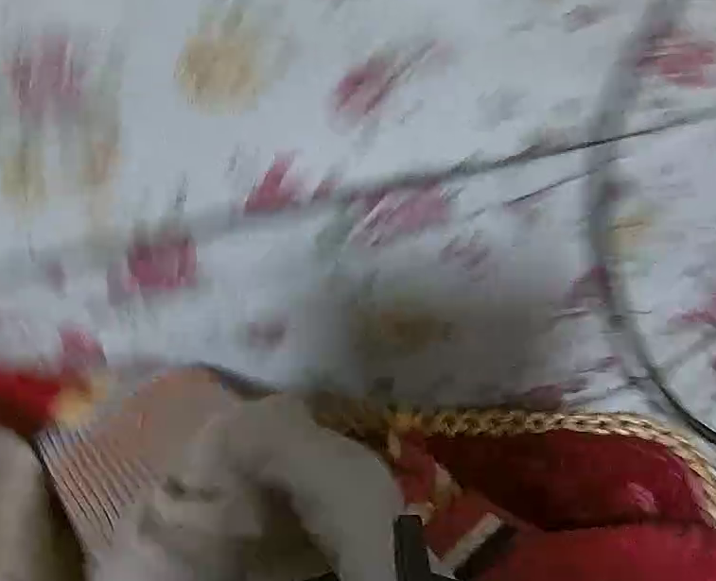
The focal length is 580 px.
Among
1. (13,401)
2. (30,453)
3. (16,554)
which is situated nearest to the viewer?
(16,554)

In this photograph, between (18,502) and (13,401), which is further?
(13,401)

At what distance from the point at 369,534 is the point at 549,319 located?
0.105 meters

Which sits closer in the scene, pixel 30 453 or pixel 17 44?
pixel 17 44

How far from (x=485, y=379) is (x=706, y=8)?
14.6 centimetres

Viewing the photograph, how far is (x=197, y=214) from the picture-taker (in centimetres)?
16.1

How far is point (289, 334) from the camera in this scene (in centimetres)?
18.1

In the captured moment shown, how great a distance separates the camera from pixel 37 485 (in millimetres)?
163

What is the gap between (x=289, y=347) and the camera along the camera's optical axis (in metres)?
0.183

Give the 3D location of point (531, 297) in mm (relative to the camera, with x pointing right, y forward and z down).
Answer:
(53, 174, 1)

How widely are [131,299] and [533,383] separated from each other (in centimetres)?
13.3

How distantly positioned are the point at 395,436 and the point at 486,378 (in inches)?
1.49

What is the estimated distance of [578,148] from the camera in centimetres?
15.7

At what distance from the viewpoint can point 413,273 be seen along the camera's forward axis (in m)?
0.171

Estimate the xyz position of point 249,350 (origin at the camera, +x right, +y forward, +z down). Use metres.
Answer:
(-0.035, 0.184, 0.019)

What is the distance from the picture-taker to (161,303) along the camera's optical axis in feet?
0.569

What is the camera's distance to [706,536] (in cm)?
14.7
